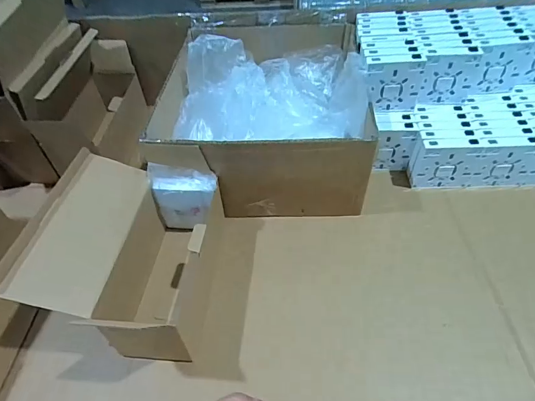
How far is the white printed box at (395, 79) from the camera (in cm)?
57.0
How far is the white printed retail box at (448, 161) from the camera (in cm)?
57.5
